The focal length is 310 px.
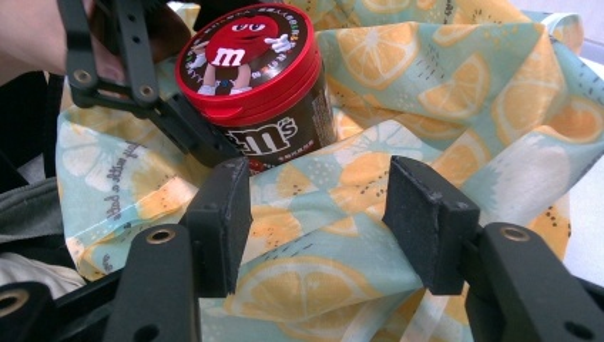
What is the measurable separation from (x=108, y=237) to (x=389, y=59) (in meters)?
0.145

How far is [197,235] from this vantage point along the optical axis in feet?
0.231

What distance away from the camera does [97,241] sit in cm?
11.4

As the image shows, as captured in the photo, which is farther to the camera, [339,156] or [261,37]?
[339,156]

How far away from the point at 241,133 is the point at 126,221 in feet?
0.191

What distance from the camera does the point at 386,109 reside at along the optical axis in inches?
6.45

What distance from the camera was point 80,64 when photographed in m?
0.124

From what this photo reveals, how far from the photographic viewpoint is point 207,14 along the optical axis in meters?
0.167

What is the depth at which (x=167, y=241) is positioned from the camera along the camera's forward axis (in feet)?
0.213

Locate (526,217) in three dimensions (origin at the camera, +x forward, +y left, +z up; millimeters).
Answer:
(79, -58, -12)

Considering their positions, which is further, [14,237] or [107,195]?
[14,237]

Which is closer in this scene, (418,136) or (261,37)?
(261,37)

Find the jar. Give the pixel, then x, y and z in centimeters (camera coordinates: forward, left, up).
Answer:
(264, 91), at (12.1, 1.5, 3.1)

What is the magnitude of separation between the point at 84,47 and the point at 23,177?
10.96 inches

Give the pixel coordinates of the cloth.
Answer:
(335, 207)

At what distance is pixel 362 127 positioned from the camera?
0.184 meters

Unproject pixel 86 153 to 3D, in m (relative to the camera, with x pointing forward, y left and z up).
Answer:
(0.138, 0.097, 0.008)

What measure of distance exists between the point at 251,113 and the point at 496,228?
94mm

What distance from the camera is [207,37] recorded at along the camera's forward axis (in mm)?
144
